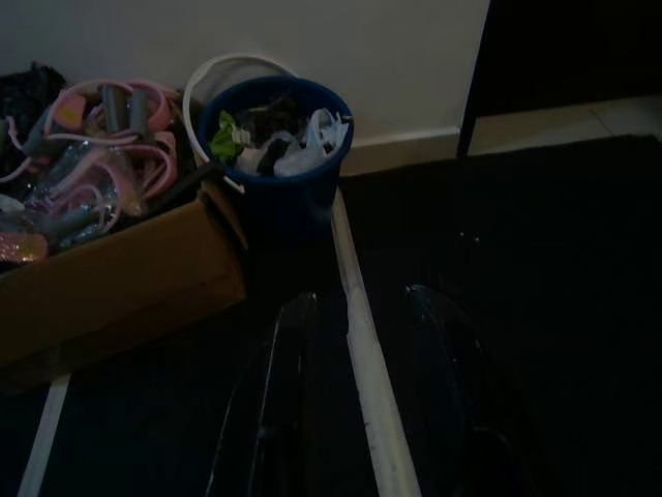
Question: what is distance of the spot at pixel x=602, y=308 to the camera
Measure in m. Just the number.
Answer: 0.89

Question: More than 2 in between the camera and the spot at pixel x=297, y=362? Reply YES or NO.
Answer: YES

